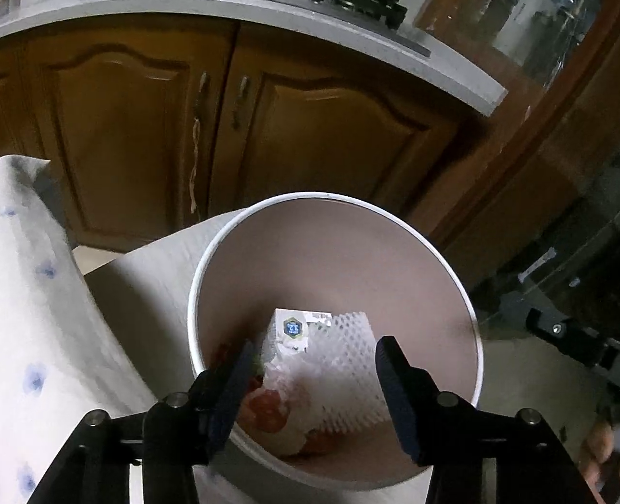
- distance from camera to the spot at pixel (326, 100) (mm)?
- 481mm
- Can you measure the spot at pixel (240, 93) to the spot at pixel (463, 380) (mm)?
- 521mm
- What's nearer the camera in this picture, the spot at pixel (240, 93) or the spot at pixel (463, 380)?
- The spot at pixel (463, 380)
- At what distance from the camera does the spot at pixel (220, 113) appear (mm)?
- 495mm
- Measure the straight-line distance from the spot at pixel (326, 100) to the spot at pixel (220, 113). Give it in mm.
- 195mm
